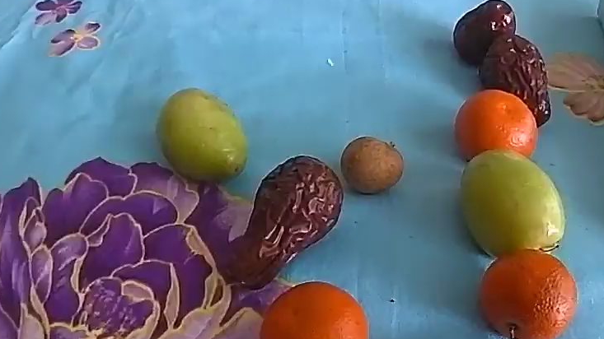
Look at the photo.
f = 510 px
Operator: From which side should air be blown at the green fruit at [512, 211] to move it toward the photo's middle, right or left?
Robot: right
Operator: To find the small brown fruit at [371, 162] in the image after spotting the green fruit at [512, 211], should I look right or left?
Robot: left
